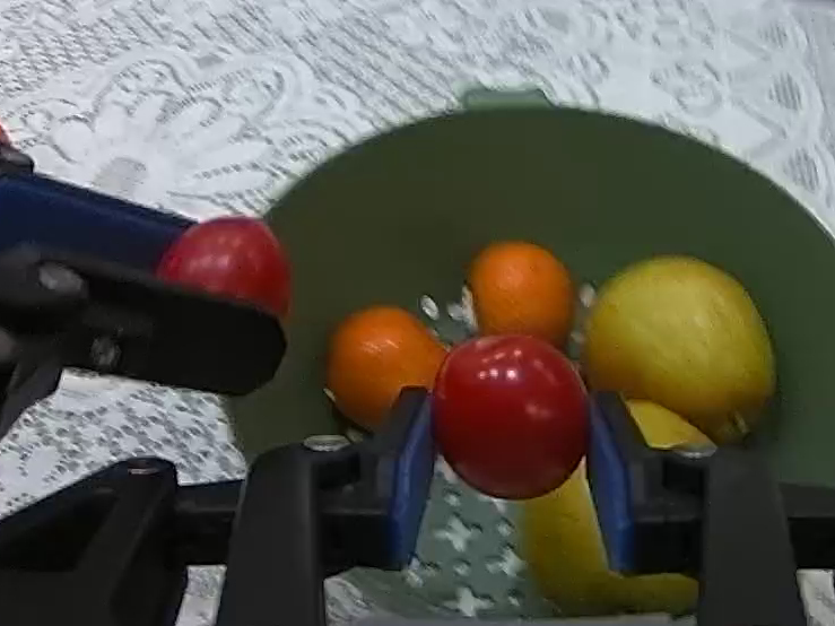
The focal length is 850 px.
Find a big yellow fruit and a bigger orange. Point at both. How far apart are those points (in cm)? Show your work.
Big yellow fruit: pixel (679, 338), depth ≈ 26.4 cm
Bigger orange: pixel (384, 354), depth ≈ 27.1 cm
Difference across the image ≈ 9.5 cm
Depth difference = 27.1 − 26.4 = 0.7 cm
Distance = √(difference across the image² + depth difference²) = √(9.5² + 0.7²) = 9.5 cm
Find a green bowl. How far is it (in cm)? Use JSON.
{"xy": [390, 220], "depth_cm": 30.7}
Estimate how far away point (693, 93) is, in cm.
47.3
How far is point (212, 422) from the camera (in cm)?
29.7
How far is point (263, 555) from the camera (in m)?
0.074
